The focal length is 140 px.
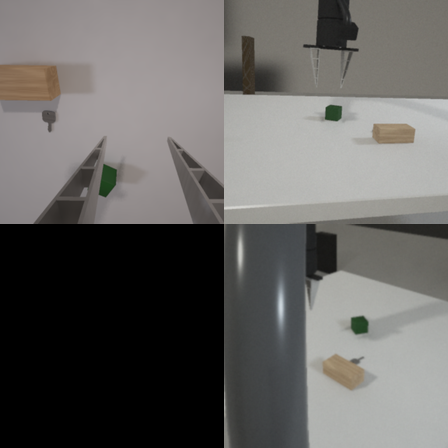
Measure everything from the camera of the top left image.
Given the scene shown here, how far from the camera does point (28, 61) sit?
0.212 metres

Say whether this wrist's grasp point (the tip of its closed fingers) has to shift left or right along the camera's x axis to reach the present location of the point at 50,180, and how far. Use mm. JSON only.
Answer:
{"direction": "left", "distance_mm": 146}

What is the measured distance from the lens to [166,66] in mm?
198

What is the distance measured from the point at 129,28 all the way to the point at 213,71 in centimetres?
13.5

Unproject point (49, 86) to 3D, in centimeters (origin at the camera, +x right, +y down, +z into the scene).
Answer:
(-8.0, -3.3, 19.2)

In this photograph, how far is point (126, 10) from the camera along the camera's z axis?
0.176m

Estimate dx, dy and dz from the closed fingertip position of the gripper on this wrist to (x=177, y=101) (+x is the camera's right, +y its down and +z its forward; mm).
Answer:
(82, -39, 99)

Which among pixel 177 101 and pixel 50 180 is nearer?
pixel 177 101

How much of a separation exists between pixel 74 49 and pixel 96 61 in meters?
0.032

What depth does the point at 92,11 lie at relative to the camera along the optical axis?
180 millimetres

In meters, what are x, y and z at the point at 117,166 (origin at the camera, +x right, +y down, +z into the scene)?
(0.011, 0.106, 0.279)

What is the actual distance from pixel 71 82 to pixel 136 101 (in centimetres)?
10.1

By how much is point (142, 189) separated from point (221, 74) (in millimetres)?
262

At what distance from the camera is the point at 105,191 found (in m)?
0.254

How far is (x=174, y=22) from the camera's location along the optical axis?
0.577 ft

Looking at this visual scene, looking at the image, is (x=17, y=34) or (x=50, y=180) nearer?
(x=17, y=34)

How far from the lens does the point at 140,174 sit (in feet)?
0.929

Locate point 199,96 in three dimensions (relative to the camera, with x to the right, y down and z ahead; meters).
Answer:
(0.136, -0.024, 0.210)

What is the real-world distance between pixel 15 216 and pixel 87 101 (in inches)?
13.90

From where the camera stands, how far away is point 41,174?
30.0 cm

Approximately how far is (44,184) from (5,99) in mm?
201

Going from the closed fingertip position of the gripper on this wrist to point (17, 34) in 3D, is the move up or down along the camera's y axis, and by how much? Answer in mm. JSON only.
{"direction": "up", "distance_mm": 124}

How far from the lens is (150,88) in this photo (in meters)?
0.212
